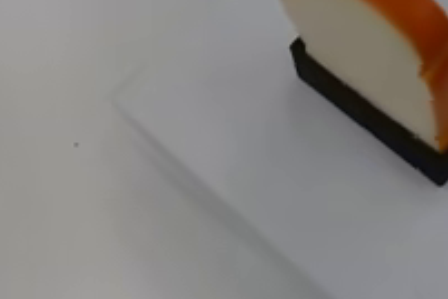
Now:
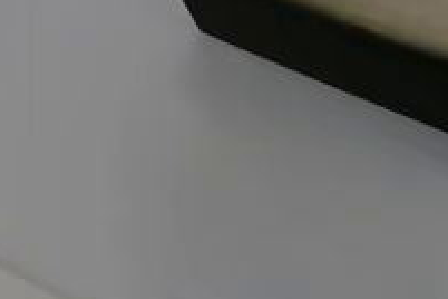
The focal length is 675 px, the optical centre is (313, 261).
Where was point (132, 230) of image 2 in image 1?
[239, 162]
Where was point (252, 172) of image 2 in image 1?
[303, 150]
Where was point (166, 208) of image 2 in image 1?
[258, 155]
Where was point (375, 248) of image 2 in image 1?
[349, 199]
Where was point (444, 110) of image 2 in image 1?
[396, 145]
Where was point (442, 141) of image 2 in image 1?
[394, 159]
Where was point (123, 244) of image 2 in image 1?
[233, 167]
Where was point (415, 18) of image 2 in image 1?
[387, 104]
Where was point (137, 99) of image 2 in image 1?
[258, 100]
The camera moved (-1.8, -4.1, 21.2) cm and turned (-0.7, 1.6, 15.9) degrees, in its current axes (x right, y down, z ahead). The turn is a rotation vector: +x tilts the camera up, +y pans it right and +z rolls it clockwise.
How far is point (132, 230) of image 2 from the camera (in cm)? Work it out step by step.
Same point in image 1: (239, 162)
Lens distortion: small
Without the rotation = (239, 162) rotated by (0.7, -1.6, -15.9) degrees = (194, 180)
Parallax in x = 194 - 132 = 62 px
Pixels from centre = 194 - 313 = -119 px
Depth = (focal length * move right - pixels from centre * move ahead) / parallax = (675 * (-1.8) - (-119) * 21.2) / 62 = (-1215 - (-2522.8)) / 62 = 1307.8 / 62 = 21.1 cm
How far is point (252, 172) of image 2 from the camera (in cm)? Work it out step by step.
Same point in image 1: (303, 150)
Lens distortion: small
Without the rotation = (303, 150) rotated by (0.7, -1.6, -15.9) degrees = (253, 151)
Parallax in y = 151 - 172 = -21 px
Pixels from centre = 151 - 261 = -110 px
Depth = (focal length * move down - pixels from centre * move ahead) / parallax = (675 * (-4.1) - (-110) * 21.2) / (-21) = (-2767.5 - (-2332)) / (-21) = -435.5 / (-21) = 20.7 cm
